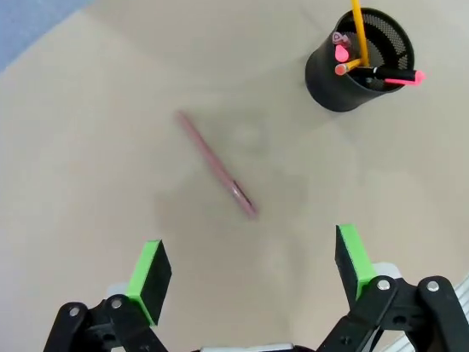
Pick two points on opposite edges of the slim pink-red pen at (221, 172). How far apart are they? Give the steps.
Actual size ≈ 14.2 cm
Edge pixels: (177, 114), (255, 217)
Size in pixels = √((255 − 177)² + (217 − 114)²) = 129 px
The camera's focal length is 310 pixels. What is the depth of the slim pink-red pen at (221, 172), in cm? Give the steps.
Depth = focal length × actual size ÷ size in pixels = 310 × 14.2 ÷ 129 = 34.1 cm
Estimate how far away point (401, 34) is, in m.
0.26
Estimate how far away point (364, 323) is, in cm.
7.8
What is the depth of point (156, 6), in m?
0.34
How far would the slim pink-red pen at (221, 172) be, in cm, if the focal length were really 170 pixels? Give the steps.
Depth = focal length × actual size ÷ size in pixels = 170 × 14.2 ÷ 129 = 18.7 cm
